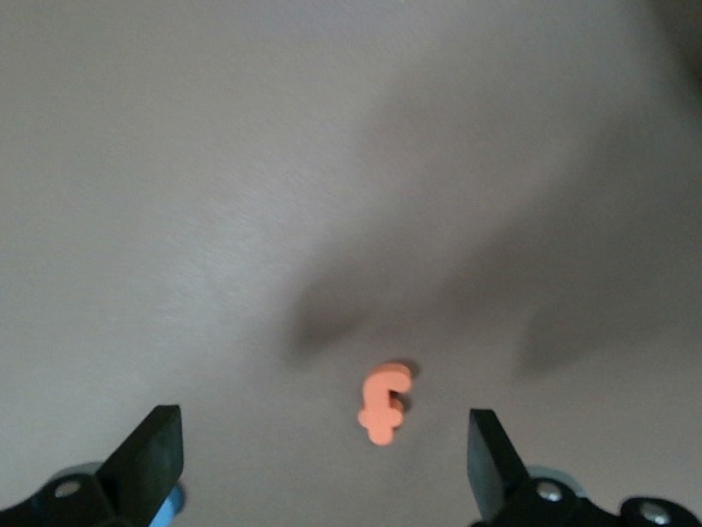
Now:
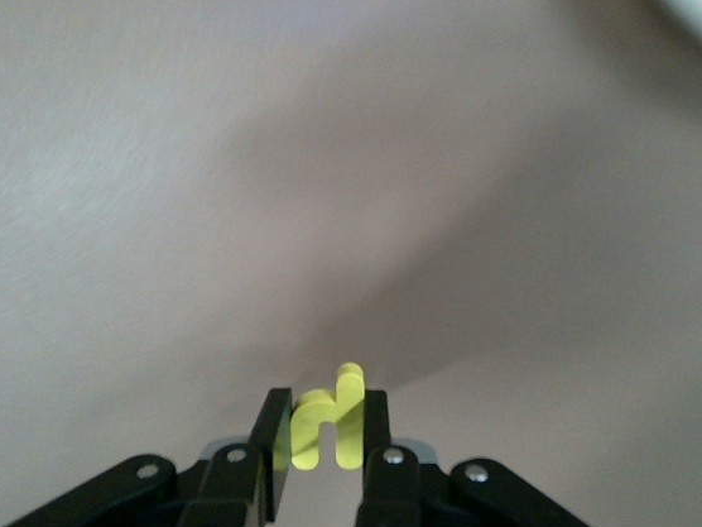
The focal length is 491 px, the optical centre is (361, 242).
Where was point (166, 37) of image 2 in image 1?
[345, 244]
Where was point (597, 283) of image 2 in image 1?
out of view
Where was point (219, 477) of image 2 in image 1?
on the gripper
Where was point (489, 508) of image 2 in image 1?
on the gripper
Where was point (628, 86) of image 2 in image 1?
out of view
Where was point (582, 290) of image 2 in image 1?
out of view
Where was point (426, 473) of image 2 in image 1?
on the gripper
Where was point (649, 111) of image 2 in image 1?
out of view
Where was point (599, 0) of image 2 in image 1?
out of view
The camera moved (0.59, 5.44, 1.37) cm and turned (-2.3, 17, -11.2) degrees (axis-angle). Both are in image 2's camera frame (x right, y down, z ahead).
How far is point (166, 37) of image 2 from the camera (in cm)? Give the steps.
Same point in image 1: (345, 244)
Lens distortion: small
Corrected for the turn = (345, 244) rotated by (2.3, -17, 11.2) degrees = (196, 206)
Parallax in y = 206 - 37 = 169 px
Pixels from centre = 206 - 242 = -36 px
Depth = (focal length · move down - pixels from centre · move ahead) / parallax = (491 · 5.44 - (-36) · 1.37) / 169 = (2671.04 - (-49.32)) / 169 = 2720.36 / 169 = 16.1 cm
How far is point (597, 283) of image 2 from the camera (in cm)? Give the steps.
Same point in image 1: out of view, so can't triangulate
Depth ≈ 19.3 cm
